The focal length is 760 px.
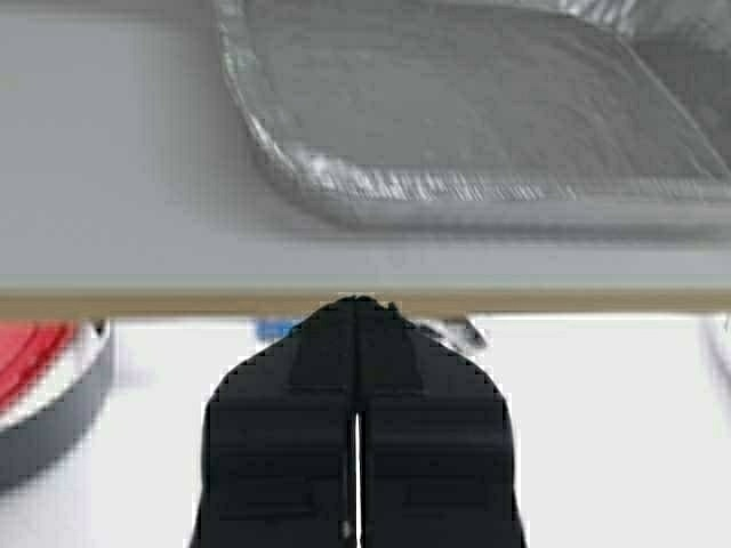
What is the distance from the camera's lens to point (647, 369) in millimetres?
781

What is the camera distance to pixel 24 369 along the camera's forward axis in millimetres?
571

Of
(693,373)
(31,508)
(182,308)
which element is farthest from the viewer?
(693,373)

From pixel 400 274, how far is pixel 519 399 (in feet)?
1.589

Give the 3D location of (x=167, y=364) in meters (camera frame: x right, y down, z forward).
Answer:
(-0.167, 0.057, 0.644)

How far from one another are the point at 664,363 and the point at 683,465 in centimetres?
12.1

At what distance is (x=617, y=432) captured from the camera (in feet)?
2.352

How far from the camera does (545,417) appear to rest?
27.87 inches

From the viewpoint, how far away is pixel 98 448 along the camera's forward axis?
58.2cm

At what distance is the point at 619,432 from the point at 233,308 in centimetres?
56.3

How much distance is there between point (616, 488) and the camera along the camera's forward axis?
2.217ft

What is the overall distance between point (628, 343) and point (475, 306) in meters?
0.575

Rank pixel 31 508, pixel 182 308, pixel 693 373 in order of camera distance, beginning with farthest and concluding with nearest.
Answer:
pixel 693 373 → pixel 31 508 → pixel 182 308

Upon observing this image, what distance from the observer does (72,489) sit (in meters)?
0.557

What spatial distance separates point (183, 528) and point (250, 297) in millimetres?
368

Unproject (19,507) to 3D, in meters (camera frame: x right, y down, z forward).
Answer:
(-0.244, 0.149, 0.540)

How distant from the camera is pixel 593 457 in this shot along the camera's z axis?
691 millimetres

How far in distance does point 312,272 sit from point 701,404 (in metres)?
0.639

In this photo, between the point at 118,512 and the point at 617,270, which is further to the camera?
the point at 118,512

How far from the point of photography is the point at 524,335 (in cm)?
77.0

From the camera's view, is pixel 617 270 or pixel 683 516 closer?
pixel 617 270

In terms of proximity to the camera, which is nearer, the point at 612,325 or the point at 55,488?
the point at 55,488

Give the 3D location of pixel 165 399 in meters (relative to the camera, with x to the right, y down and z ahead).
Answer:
(-0.163, 0.084, 0.623)
